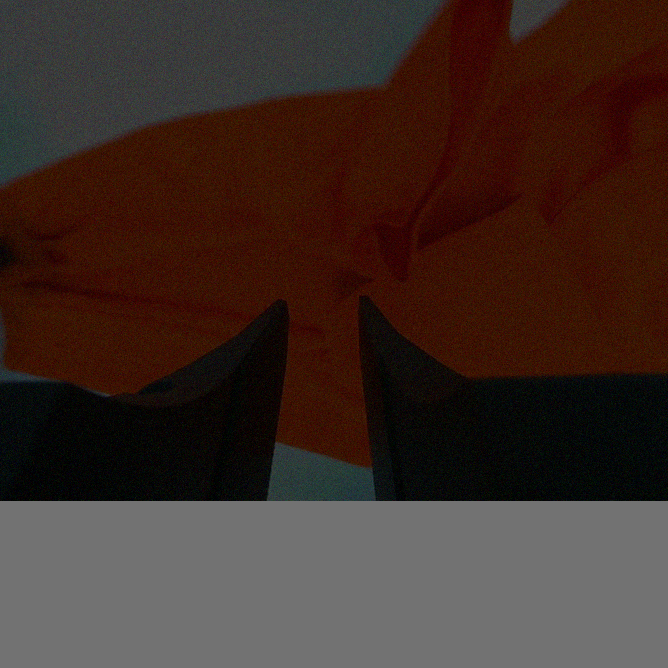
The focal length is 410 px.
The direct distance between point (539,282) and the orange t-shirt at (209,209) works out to 8.0 in.
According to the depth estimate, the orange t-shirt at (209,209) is 10.7 in from the camera.
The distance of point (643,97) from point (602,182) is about 1.5 in.
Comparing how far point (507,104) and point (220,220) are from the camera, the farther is point (220,220).
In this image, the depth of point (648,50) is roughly 6.3 in.
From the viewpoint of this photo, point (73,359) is 15.0 in away.
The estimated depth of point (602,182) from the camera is 7.4 in.
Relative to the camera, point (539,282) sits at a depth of 8.2 in.
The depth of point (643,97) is 6.7 in.
